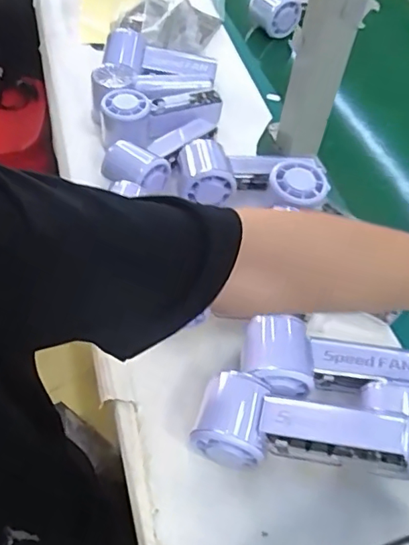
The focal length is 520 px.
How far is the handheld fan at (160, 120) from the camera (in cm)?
62.7
